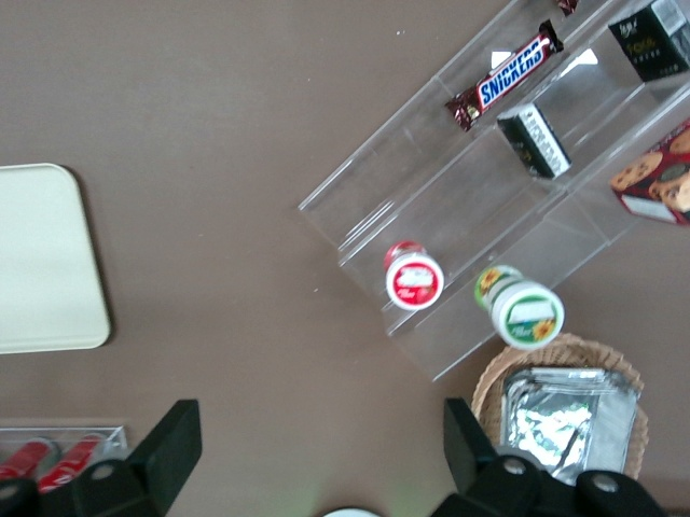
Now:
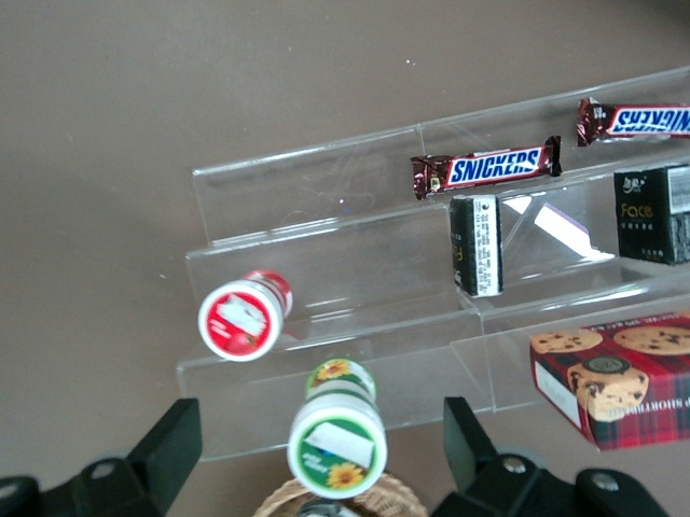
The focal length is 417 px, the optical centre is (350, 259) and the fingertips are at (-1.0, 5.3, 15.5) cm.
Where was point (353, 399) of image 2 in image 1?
[521, 283]
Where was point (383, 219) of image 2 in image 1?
[456, 161]
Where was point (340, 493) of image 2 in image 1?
[544, 341]
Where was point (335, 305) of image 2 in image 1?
[456, 238]
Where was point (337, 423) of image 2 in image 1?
[522, 301]
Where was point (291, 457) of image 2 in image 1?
[505, 336]
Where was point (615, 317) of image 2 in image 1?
[661, 131]
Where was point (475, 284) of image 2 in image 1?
[550, 170]
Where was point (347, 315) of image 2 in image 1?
[469, 239]
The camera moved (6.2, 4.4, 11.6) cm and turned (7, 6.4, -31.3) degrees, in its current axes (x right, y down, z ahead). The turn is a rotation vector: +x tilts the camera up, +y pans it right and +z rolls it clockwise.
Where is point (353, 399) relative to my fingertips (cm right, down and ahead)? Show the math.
Same point in image 1: (521, 283)
Lens distortion: small
Without the rotation = (521, 283) rotated by (-7, -6.4, 31.3) degrees = (425, 404)
Shift in x = 425 - 353 = 72 px
Pixels from centre = 425 - 350 = 75 px
Depth = (focal length × move right - pixels from centre × move ahead) / shift = (417 × 6.2 - 75 × 11.6) / 72 = (2585.4 - 870) / 72 = 1715.4 / 72 = 23.8 cm
Right of the camera = (x - centre x) × depth / focal length = (353 - 350) × 23.8 / 417 = 0.2 cm
Down from the camera = (y - centre y) × depth / focal length = (399 - 259) × 23.8 / 417 = 8.0 cm
From the fingertips = (right, down, depth) - fingertips = (0.2, 8.0, 23.8) - (-1.0, 5.3, 15.5) = (1.2, 2.7, 8.3) cm
Is that point where the fingertips would close? no
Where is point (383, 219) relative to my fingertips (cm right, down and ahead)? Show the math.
Same point in image 1: (456, 161)
Lens distortion: small
Without the rotation = (456, 161) rotated by (-7, -6.4, 31.3) degrees = (429, 267)
Shift in y = 267 - 219 = 48 px
Pixels from centre = 267 - 259 = 8 px
Depth = (focal length × move down - pixels from centre × move ahead) / shift = (417 × 4.4 - 8 × 11.6) / 48 = (1834.8 - 92.8) / 48 = 1742 / 48 = 36.3 cm
Right of the camera = (x - centre x) × depth / focal length = (383 - 350) × 36.3 / 417 = 2.9 cm
Down from the camera = (y - centre y) × depth / focal length = (219 - 259) × 36.3 / 417 = -3.5 cm
From the fingertips = (right, down, depth) - fingertips = (2.9, -3.5, 36.3) - (-1.0, 5.3, 15.5) = (3.9, -8.8, 20.8) cm
Is that point where the fingertips would close? no
